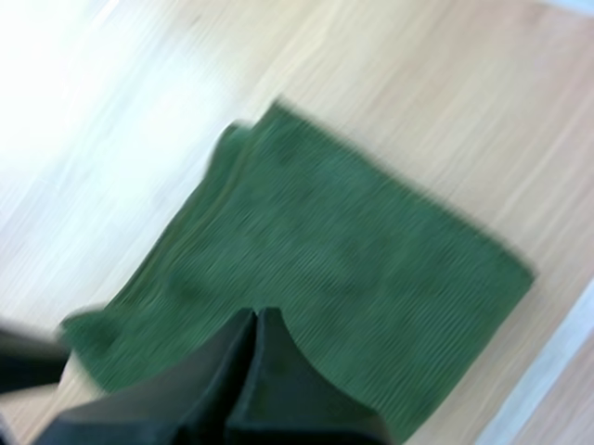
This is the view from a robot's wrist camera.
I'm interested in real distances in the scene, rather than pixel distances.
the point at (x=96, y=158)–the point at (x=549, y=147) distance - 0.319 m
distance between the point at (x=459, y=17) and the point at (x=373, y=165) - 0.116 m
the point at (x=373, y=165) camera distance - 0.214 m
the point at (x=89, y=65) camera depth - 0.324 m
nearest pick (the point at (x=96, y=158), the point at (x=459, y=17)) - the point at (x=459, y=17)
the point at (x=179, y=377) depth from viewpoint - 0.068 m
